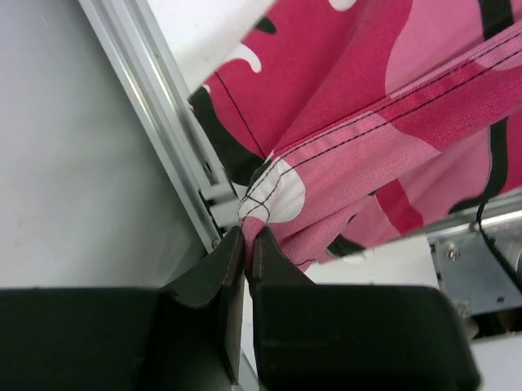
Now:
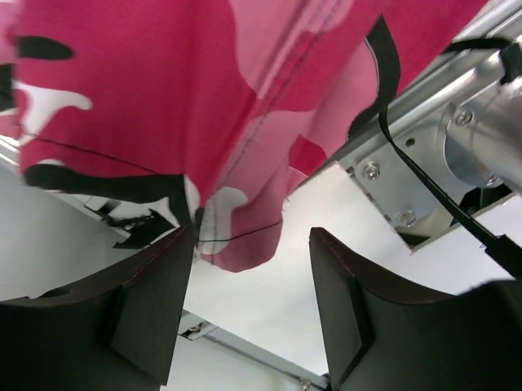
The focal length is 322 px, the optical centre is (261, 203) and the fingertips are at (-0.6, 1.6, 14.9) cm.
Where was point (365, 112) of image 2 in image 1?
[469, 199]
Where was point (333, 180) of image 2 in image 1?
[416, 248]
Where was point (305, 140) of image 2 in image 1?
[410, 206]
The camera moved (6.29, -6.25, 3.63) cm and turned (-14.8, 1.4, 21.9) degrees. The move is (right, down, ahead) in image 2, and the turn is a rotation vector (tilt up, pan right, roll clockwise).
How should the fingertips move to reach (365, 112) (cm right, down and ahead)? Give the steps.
Match in image 1: (469, 199)
Lens distortion: small
Without the rotation = (469, 199) rotated by (14.8, -1.4, -21.9) degrees = (439, 34)
Disparity in y = 34 - 112 = -78 px
Pixels from centre = 34 - 203 = -169 px
Depth = (focal length * move down - pixels from centre * move ahead) / disparity = (322 * (-6.25) - (-169) * 3.63) / (-78) = (-2012.5 - (-613.47)) / (-78) = -1399.03 / (-78) = 17.9 cm
Right of the camera = (x - centre x) * depth / focal length = (365 - 261) * 17.9 / 322 = 5.8 cm
Down from the camera = (y - centre y) * depth / focal length = (112 - 203) * 17.9 / 322 = -5.1 cm
From the fingertips = (right, down, depth) - fingertips = (5.8, -5.1, 17.9) - (-0.6, 1.6, 14.9) = (6.4, -6.7, 3.0) cm
Between the fingers? no
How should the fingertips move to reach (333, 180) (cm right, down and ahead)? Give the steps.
Match in image 1: (416, 248)
Lens distortion: small
Without the rotation = (416, 248) rotated by (14.8, -1.4, -21.9) degrees = (399, 106)
Disparity in y = 106 - 180 = -74 px
Pixels from centre = 106 - 203 = -97 px
Depth = (focal length * move down - pixels from centre * move ahead) / disparity = (322 * (-6.25) - (-97) * 3.63) / (-74) = (-2012.5 - (-352.11)) / (-74) = -1660.39 / (-74) = 22.4 cm
Right of the camera = (x - centre x) * depth / focal length = (333 - 261) * 22.4 / 322 = 5.0 cm
Down from the camera = (y - centre y) * depth / focal length = (180 - 203) * 22.4 / 322 = -1.6 cm
From the fingertips = (right, down, depth) - fingertips = (5.0, -1.6, 22.4) - (-0.6, 1.6, 14.9) = (5.6, -3.2, 7.5) cm
Between the fingers? no
